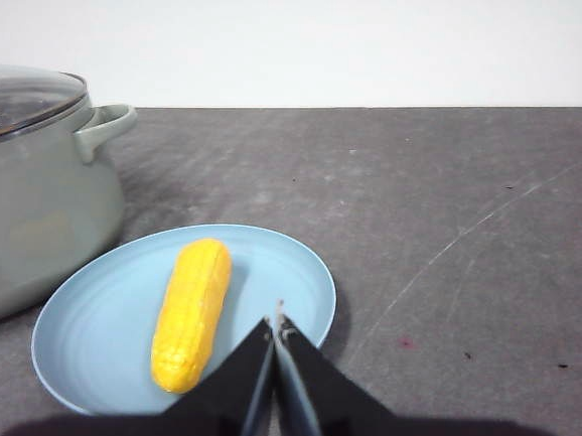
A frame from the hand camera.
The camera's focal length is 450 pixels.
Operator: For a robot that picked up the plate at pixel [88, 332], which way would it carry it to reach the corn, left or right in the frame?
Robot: Right
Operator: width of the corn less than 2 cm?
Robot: No
